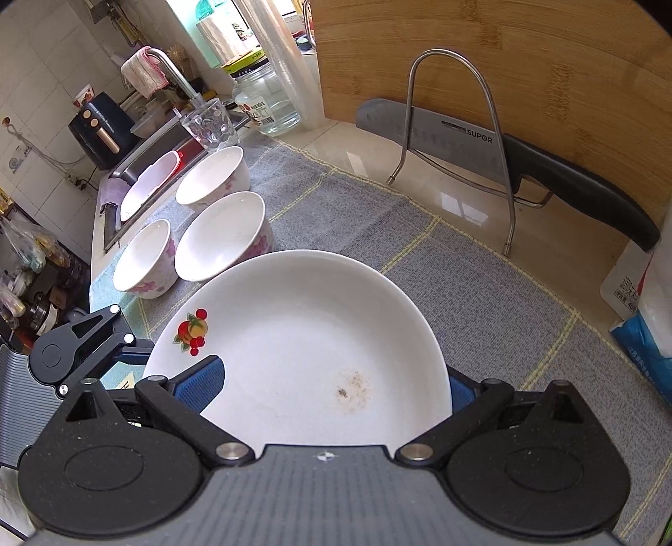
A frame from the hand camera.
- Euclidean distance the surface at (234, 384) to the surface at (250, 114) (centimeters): 45.7
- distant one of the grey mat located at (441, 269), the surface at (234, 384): grey mat located at (441, 269)
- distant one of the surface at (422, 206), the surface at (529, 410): surface at (422, 206)
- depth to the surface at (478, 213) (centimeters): 25.3
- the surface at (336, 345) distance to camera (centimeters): 15.4
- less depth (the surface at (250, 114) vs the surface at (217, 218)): surface at (217, 218)
